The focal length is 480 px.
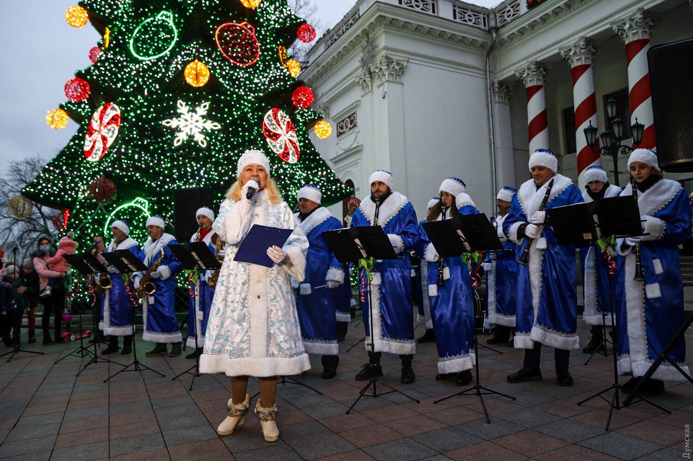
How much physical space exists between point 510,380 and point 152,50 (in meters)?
10.7

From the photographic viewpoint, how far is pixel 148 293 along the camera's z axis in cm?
734

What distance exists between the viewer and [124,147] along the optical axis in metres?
10.7

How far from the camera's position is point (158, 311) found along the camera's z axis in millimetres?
7738

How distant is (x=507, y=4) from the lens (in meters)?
21.0

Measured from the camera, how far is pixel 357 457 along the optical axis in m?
3.28

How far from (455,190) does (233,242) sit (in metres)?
2.97

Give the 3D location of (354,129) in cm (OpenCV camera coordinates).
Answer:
(35, -463, 2205)

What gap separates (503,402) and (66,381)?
5.37m

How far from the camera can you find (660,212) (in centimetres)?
444

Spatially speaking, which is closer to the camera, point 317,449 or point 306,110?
point 317,449

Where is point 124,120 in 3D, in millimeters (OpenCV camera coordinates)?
(-5012, -2477, 10812)

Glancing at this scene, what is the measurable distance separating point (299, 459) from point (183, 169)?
8901mm

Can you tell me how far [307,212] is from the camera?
655 centimetres

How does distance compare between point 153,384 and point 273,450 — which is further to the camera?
point 153,384

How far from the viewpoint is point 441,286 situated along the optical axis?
5246 mm

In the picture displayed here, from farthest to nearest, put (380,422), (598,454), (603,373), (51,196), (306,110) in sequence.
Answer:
(306,110)
(51,196)
(603,373)
(380,422)
(598,454)

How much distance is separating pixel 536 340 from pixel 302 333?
2.82 m

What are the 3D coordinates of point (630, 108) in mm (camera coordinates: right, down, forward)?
(9992, -4309, 16891)

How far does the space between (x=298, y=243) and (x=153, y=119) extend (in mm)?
8543

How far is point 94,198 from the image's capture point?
389 inches

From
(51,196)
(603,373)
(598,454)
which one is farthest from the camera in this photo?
(51,196)

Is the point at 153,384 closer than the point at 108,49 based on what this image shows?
Yes
